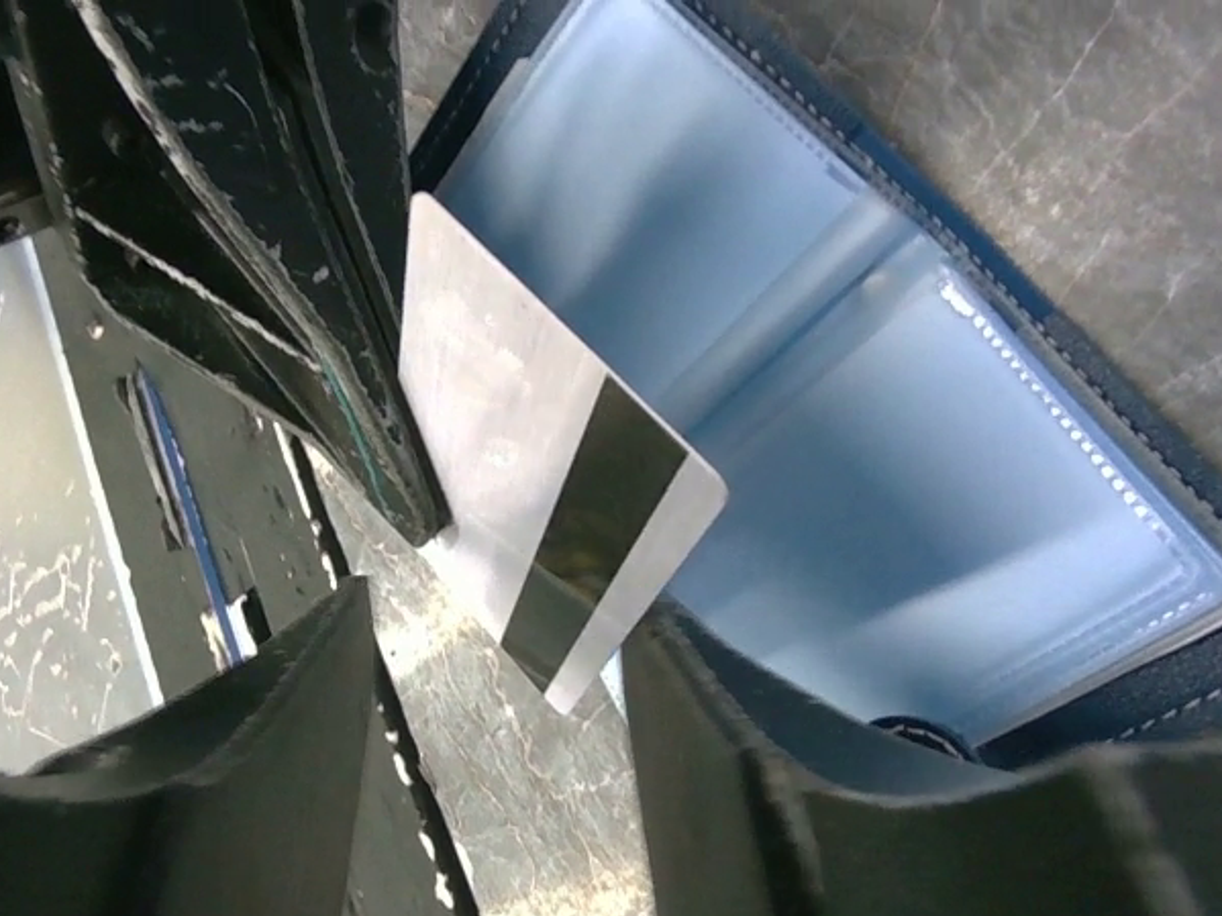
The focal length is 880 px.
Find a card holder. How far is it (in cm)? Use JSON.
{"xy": [1053, 602], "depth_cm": 12.6}
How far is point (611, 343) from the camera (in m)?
0.178
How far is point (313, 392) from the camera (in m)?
0.153
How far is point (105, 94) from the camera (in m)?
0.129
